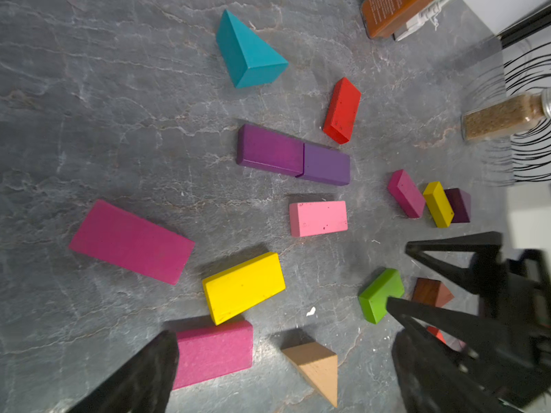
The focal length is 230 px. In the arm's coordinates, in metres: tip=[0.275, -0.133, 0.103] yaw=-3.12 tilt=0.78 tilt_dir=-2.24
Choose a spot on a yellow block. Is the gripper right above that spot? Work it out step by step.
Yellow block: at (243, 286)
Spot straight below the gripper: (222, 295)
Gap right in the picture ≈ 0.016 m
Gap up in the picture ≈ 0.005 m
Picture right, in the arm's axes = (cos(yaw), sin(yaw)) = (cos(-3.12), sin(-3.12)) = (-1.000, -0.022)
Picture up, in the arm's axes = (-sin(yaw), cos(yaw)) = (0.022, -1.000)
Move = gap right × picture right + gap up × picture up = 0.016 × (-1.000, -0.022) + 0.005 × (0.022, -1.000) = (-0.016, -0.005) m
New position = tip + move = (0.275, -0.133) + (-0.016, -0.005) = (0.259, -0.138) m
Length of the move = √((-0.016)² + (-0.005)²) = 0.017 m
Lined up (within 0.02 m)? 0.017 < 0.02, so yes
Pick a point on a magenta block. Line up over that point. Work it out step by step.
Magenta block: at (115, 237)
Spot straight below the gripper: (222, 295)
Gap right in the picture ≈ -0.064 m
Gap up in the picture ≈ 0.039 m
Picture right, in the arm's axes = (cos(yaw), sin(yaw)) = (cos(-3.12), sin(-3.12)) = (-1.000, -0.022)
Picture up, in the arm's axes = (-sin(yaw), cos(yaw)) = (0.022, -1.000)
Move = gap right × picture right + gap up × picture up = -0.064 × (-1.000, -0.022) + 0.039 × (0.022, -1.000) = (0.065, -0.038) m
New position = tip + move = (0.275, -0.133) + (0.065, -0.038) = (0.340, -0.171) m
Length of the move = √(0.065² + (-0.038)²) = 0.075 m
Lined up before the move (within 0.02 m)? 0.075 ≥ 0.02, so no
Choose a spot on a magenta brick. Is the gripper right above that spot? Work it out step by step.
Magenta brick: at (402, 187)
Spot straight below the gripper: (222, 295)
Gap right in the picture ≈ 0.225 m
Gap up in the picture ≈ 0.095 m
Picture right, in the arm's axes = (cos(yaw), sin(yaw)) = (cos(-3.12), sin(-3.12)) = (-1.000, -0.022)
Picture up, in the arm's axes = (-sin(yaw), cos(yaw)) = (0.022, -1.000)
Move = gap right × picture right + gap up × picture up = 0.225 × (-1.000, -0.022) + 0.095 × (0.022, -1.000) = (-0.223, -0.100) m
New position = tip + move = (0.275, -0.133) + (-0.223, -0.100) = (0.052, -0.233) m
Length of the move = √((-0.223)² + (-0.100)²) = 0.244 m
Lined up (within 0.02 m)? 0.244 ≥ 0.02, so no
